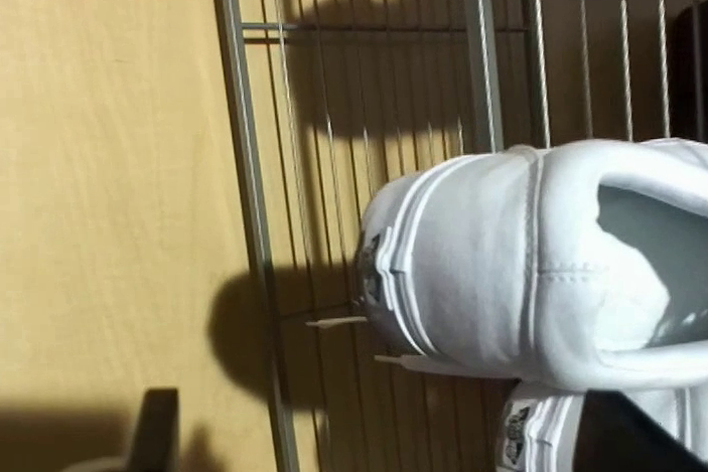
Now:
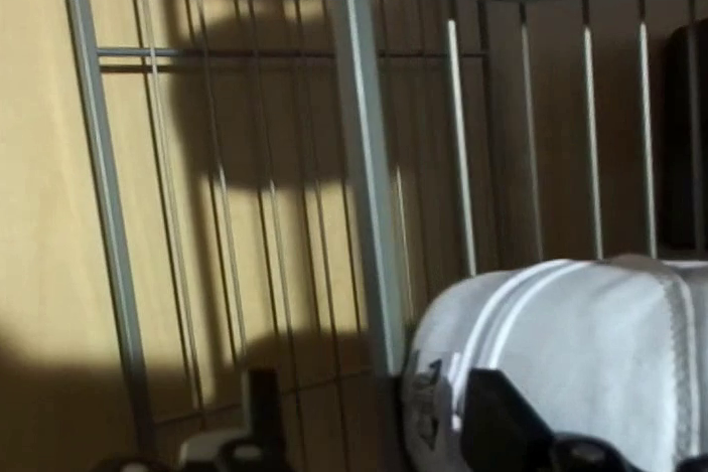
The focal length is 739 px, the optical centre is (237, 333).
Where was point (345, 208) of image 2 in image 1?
[416, 154]
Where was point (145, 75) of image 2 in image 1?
[268, 46]
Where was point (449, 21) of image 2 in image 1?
[499, 1]
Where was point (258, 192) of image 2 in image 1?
[349, 140]
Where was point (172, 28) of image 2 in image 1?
[287, 9]
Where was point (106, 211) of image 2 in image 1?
[241, 151]
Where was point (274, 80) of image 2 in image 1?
[363, 49]
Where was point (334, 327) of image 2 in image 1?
hidden
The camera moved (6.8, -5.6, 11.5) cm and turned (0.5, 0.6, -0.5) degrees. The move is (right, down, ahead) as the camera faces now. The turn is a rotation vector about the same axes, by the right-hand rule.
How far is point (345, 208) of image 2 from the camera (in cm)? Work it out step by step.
Match in image 1: (416, 154)
Lens distortion: small
With the camera's turn undone = (416, 154) rotated by (-0.5, -0.6, 0.5) degrees = (409, 163)
Shift in x = 409 - 345 = 64 px
Pixels from centre = 409 - 237 = 172 px
Depth = (focal length · move right - pixels from centre · move ahead) / shift = (739 · 6.8 - 172 · 11.5) / 64 = (5025.2 - 1978) / 64 = 3047.2 / 64 = 47.6 cm
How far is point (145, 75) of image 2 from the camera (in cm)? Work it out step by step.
Match in image 1: (268, 46)
Lens distortion: small
With the camera's turn undone = (268, 46) rotated by (-0.5, -0.6, 0.5) degrees = (263, 54)
Shift in x = 263 - 145 = 118 px
Pixels from centre = 263 - 237 = 26 px
Depth = (focal length · move right - pixels from centre · move ahead) / shift = (739 · 6.8 - 26 · 11.5) / 118 = (5025.2 - 299) / 118 = 4726.2 / 118 = 40.1 cm
